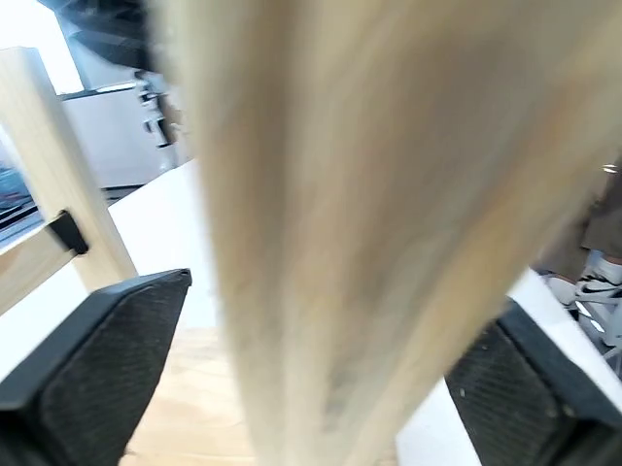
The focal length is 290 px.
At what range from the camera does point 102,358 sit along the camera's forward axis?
5.9cm

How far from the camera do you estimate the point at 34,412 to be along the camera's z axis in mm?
47

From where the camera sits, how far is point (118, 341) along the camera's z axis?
0.063 metres

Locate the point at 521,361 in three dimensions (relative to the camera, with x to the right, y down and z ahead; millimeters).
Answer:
(41, 21, 58)

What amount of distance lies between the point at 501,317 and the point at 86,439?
0.286 ft

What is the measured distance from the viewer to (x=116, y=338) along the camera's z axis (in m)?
0.063

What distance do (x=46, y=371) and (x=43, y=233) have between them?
0.195 metres

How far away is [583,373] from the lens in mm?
54

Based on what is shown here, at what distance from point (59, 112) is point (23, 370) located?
203 millimetres

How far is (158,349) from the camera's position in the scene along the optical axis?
0.076 metres

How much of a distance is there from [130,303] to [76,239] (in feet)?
0.612

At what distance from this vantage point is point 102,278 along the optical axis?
0.732 ft

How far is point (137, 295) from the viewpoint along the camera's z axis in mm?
72

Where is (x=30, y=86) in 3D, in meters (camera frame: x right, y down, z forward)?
(-0.166, -0.100, 0.172)

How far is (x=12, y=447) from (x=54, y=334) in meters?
0.021

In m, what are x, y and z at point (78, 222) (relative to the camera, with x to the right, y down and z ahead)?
(-0.163, -0.022, 0.207)

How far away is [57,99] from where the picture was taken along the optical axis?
0.183m

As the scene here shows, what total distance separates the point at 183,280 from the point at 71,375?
4.3cm
